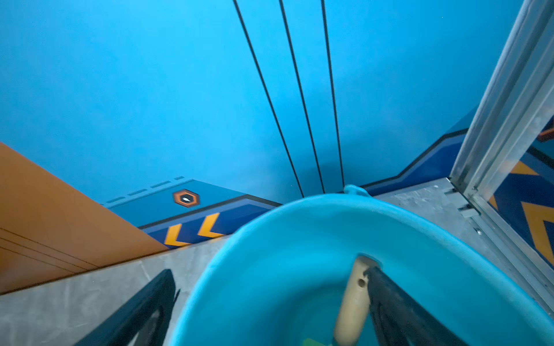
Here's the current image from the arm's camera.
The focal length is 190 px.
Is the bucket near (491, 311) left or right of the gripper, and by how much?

120 millimetres to the right

